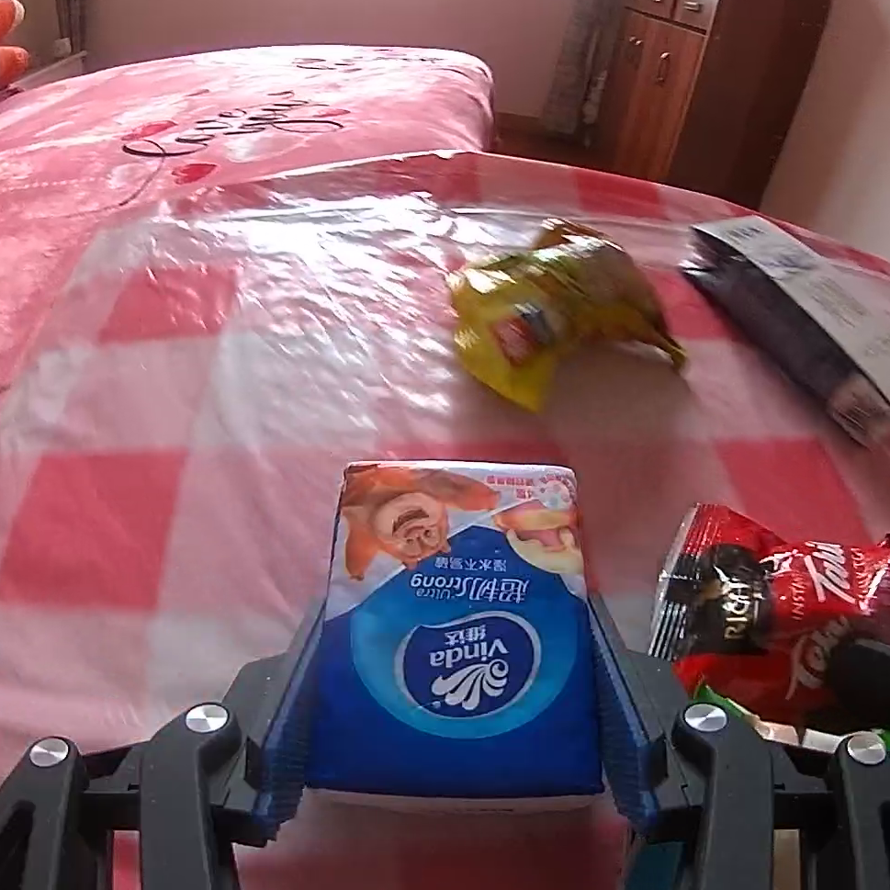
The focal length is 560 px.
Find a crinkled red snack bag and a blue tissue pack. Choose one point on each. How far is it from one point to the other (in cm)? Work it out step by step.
Crinkled red snack bag: pixel (753, 608), depth: about 10.8 cm
Blue tissue pack: pixel (453, 666), depth: about 9.6 cm
Difference in the image plane: about 6.6 cm
Depth difference = 10.8 - 9.6 = 1.2 cm
Total distance = sqrt(difference in the image plane^2 + depth difference^2) = sqrt(6.6^2 + 1.2^2) = 6.7 cm
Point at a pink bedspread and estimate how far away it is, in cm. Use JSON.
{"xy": [162, 140], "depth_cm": 57.8}
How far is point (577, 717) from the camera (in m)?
0.093
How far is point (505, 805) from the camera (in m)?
0.091
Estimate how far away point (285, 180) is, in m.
0.278
